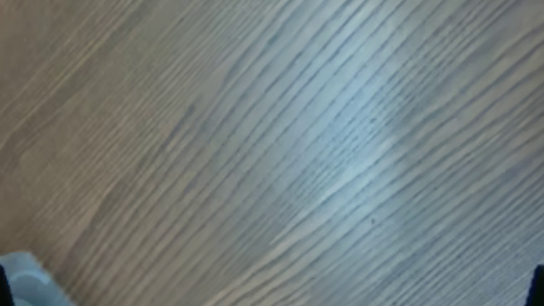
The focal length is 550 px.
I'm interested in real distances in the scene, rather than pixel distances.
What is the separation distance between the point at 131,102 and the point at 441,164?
0.24 metres

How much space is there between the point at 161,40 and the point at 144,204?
0.13 m

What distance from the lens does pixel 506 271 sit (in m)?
0.38

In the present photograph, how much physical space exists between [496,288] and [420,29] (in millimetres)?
183

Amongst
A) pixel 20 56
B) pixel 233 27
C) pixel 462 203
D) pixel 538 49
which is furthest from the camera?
pixel 20 56

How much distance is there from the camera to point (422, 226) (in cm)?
38.7

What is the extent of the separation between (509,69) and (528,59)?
1.3 cm

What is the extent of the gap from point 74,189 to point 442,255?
299 mm

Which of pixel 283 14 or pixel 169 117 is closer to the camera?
pixel 283 14

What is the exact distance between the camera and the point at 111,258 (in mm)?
463

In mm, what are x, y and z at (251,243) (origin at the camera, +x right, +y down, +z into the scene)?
(-16, 68, 425)

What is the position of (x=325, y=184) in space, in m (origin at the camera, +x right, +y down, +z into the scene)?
(0.039, 0.022, 0.403)

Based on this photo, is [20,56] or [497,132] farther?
[20,56]

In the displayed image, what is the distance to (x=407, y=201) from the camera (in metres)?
0.39

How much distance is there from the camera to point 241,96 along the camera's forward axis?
41.1 cm

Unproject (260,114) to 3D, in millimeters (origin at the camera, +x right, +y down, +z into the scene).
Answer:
(-9, -30, 409)

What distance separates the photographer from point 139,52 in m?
0.43

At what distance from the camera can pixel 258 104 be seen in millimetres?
408

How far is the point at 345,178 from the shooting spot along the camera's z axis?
398 millimetres

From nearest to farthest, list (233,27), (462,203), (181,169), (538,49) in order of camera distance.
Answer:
(538,49) → (462,203) → (233,27) → (181,169)

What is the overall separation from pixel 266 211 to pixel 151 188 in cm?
9.8

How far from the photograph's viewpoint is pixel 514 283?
376 millimetres

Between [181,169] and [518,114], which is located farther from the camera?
[181,169]
